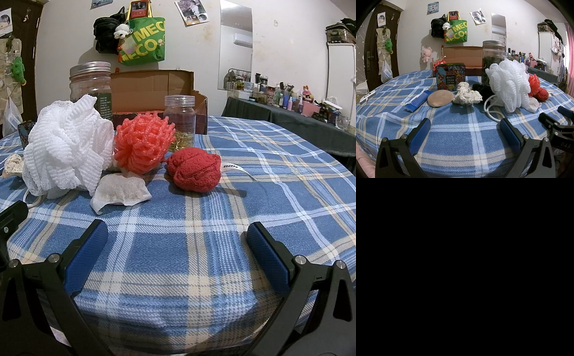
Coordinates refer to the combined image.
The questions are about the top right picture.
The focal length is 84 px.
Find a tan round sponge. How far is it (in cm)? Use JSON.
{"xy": [440, 98], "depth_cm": 15.7}
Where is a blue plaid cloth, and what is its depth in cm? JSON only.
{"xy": [465, 131], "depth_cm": 9.9}
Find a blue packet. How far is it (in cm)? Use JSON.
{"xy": [417, 101], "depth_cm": 14.1}
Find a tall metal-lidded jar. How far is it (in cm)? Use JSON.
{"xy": [493, 59], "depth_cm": 17.1}
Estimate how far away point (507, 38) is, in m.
1.131
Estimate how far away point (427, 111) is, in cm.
13.1
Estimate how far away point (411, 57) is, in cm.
115.3
